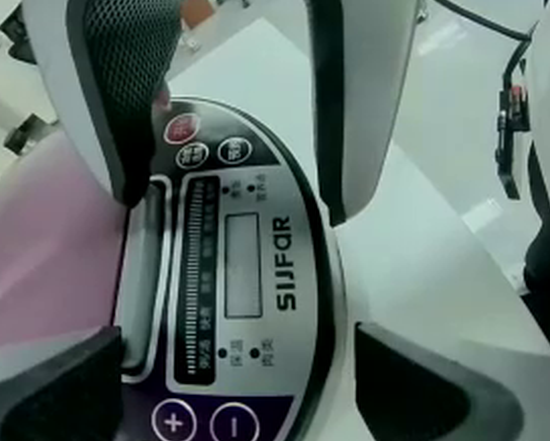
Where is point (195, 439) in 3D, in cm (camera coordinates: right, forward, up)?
(-2.4, 9.0, -7.4)

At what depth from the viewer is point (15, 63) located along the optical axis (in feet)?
5.151

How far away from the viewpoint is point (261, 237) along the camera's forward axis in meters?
0.115

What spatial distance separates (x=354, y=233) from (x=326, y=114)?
0.739 ft

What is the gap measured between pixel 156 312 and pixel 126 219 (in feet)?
0.146

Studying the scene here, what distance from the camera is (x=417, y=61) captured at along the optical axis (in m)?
1.282

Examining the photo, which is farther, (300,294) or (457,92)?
(457,92)

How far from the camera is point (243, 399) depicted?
94 mm

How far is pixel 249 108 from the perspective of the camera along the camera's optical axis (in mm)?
448

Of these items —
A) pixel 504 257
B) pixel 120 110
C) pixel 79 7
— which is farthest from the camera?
pixel 504 257

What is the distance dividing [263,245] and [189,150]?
2.40 inches

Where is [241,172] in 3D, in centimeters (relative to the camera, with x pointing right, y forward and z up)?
(-1.4, 12.9, 2.0)

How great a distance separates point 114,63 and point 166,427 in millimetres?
135

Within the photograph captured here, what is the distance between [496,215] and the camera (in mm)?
990

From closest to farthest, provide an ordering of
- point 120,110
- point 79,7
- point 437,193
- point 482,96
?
point 79,7, point 120,110, point 437,193, point 482,96

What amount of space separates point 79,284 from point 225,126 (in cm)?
9.9

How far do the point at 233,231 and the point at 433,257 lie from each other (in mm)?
228

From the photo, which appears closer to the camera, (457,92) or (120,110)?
(120,110)

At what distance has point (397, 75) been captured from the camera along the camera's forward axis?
91mm

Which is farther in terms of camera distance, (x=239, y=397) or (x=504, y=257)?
(x=504, y=257)

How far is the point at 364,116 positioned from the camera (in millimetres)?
99

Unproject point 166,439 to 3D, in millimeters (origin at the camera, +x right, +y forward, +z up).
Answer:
(-34, 90, -76)

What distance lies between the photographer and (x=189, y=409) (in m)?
0.093
